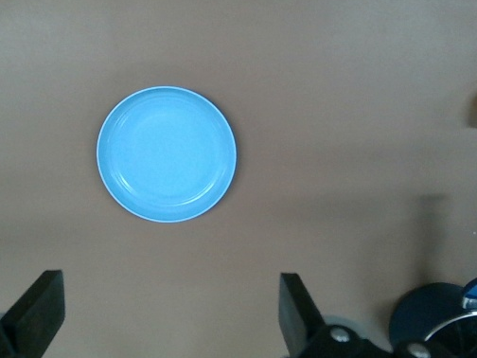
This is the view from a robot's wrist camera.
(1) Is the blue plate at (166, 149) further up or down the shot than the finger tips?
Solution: up
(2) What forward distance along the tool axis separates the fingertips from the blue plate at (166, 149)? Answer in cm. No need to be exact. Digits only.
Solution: 38
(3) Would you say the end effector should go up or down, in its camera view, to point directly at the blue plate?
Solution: up
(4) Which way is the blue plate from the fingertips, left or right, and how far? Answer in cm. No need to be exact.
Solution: left by 3
